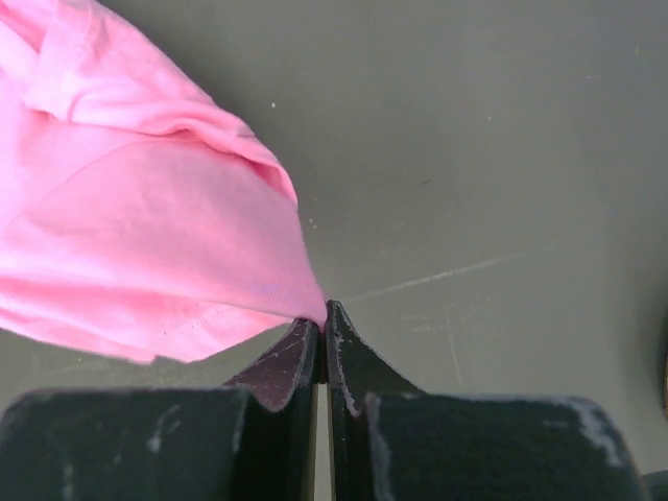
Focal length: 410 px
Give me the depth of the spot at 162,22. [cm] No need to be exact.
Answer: 28 centimetres.
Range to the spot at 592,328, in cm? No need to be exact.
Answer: 29 centimetres.
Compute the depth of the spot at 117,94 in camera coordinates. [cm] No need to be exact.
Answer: 21 centimetres.
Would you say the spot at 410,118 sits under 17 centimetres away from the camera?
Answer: No.
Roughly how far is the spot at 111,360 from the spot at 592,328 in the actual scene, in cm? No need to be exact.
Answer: 35 centimetres.
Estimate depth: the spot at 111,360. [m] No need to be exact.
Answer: 0.30 metres.
